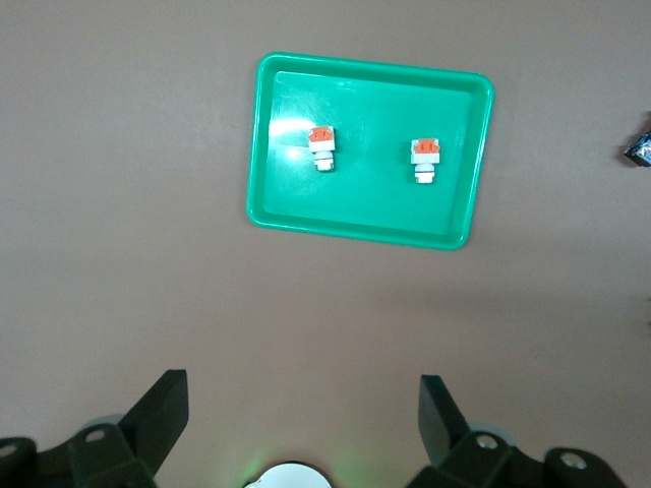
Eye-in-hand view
the green tray est. width:
337 mm
estimated depth of the green tray:
585 mm
